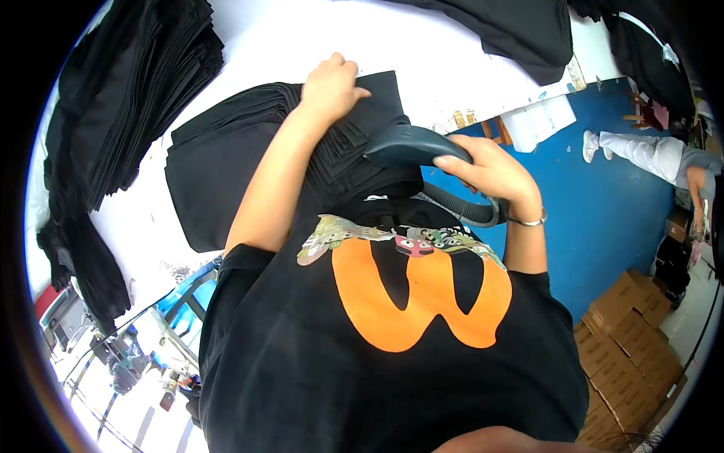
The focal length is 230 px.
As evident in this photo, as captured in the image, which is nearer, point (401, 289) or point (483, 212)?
point (401, 289)

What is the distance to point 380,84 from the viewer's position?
34.5 centimetres

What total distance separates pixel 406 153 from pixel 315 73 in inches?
7.76

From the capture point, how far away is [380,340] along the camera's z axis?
147 millimetres

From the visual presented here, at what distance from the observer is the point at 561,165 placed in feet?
4.27

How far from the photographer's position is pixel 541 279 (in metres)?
0.28

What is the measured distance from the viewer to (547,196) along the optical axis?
1.34 meters

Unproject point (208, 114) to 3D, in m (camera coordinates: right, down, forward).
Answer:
(-0.341, -0.225, 0.326)

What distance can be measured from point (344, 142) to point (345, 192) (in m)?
0.08

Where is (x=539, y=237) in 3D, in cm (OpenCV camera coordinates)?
(22.4, 1.5, 26.6)

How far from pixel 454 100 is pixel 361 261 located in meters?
0.37

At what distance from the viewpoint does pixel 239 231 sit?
0.829ft

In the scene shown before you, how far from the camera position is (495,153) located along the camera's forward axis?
257mm

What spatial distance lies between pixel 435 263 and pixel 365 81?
1.091 ft

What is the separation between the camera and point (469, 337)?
14.7cm

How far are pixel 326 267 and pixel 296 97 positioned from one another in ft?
0.92

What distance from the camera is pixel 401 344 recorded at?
147mm

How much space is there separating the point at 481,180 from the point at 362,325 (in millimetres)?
216

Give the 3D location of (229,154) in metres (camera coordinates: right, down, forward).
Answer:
(-0.269, -0.131, 0.338)
